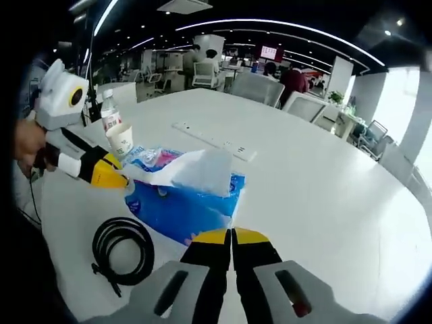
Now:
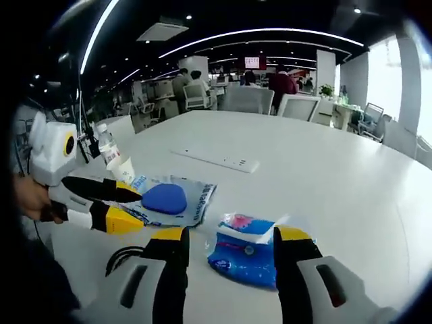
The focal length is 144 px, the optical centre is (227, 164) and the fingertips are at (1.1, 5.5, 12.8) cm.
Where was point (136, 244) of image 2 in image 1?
[126, 215]
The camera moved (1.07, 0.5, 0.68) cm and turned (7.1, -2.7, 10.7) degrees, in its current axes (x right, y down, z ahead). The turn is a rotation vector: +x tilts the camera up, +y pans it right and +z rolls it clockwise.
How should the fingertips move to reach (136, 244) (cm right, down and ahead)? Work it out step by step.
In image 1: (126, 215)
Lens distortion: too large to triangulate
Estimated depth: about 18.8 cm
Right of the camera: about -16.2 cm
Down from the camera: about 14.2 cm
Offset = (right, down, depth) - fingertips = (-16.2, 14.2, 18.8) - (1.1, 5.5, 12.8) = (-17.3, 8.7, 6.0) cm
Between the fingers? no
